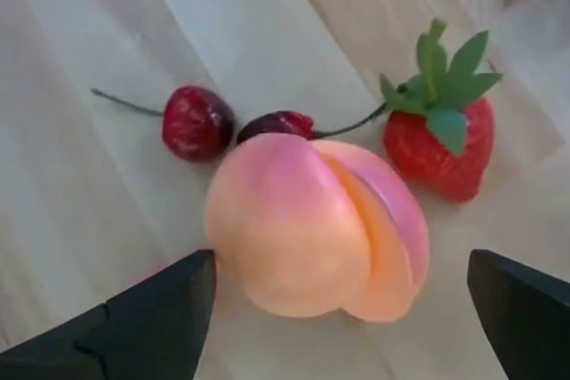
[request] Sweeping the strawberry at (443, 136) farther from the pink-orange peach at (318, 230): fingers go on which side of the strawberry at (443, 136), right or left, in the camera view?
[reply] left
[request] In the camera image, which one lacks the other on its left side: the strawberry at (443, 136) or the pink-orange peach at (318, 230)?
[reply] the pink-orange peach
